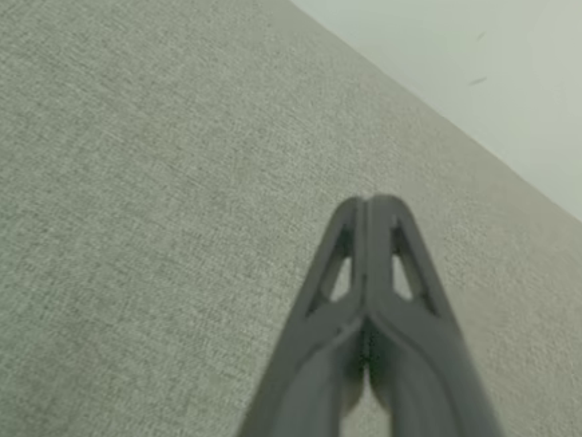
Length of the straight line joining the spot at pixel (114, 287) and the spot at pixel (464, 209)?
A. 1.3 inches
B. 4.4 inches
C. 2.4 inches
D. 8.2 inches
D
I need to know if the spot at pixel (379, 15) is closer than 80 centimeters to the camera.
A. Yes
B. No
A
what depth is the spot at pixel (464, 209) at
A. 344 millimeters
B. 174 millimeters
A
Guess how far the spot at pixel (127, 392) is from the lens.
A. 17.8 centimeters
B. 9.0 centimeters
A
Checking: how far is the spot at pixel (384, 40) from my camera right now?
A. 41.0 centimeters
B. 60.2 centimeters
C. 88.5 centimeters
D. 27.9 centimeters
B
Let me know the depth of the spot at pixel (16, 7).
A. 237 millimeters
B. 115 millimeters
A
